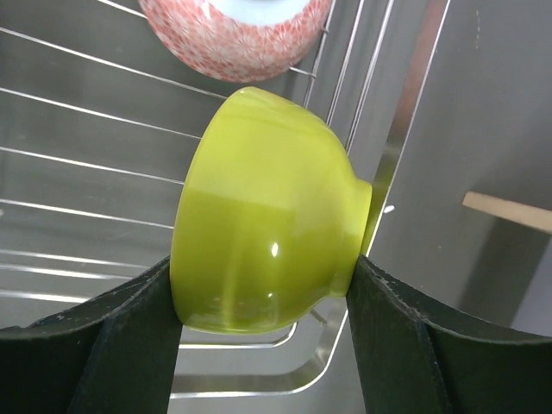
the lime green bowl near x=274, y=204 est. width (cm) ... 6.4
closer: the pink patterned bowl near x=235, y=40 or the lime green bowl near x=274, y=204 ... lime green bowl
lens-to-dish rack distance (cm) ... 21.6
